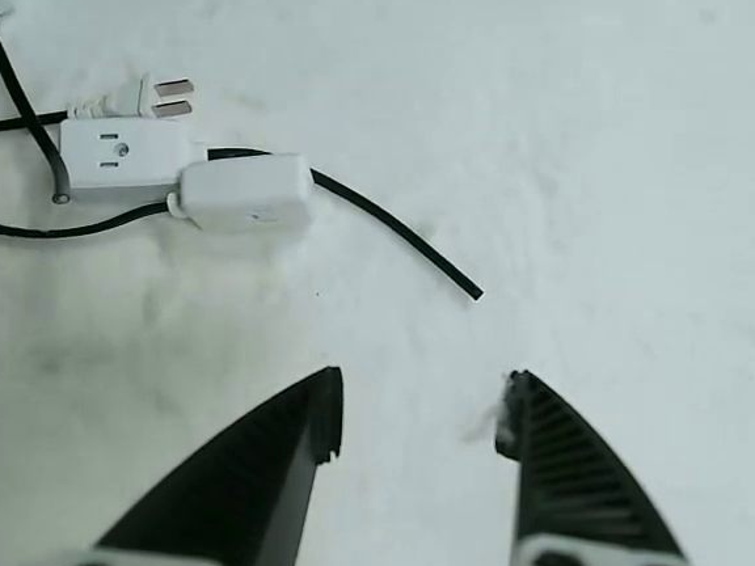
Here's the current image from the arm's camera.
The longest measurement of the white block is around 5.8 centimeters.
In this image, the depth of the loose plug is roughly 23.3 centimeters.
